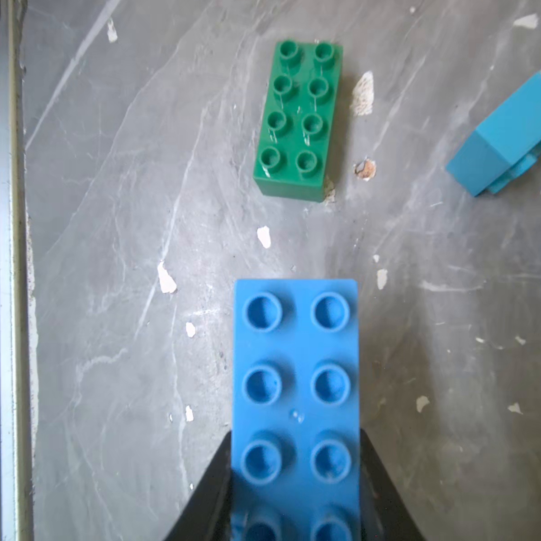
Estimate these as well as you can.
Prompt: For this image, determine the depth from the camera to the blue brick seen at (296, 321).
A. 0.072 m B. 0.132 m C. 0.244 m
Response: A

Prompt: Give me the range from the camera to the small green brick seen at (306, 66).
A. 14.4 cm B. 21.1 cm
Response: A

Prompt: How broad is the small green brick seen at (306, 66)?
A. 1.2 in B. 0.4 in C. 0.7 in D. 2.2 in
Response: A

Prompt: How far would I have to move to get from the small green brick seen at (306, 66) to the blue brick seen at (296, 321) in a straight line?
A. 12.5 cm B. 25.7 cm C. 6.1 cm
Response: A

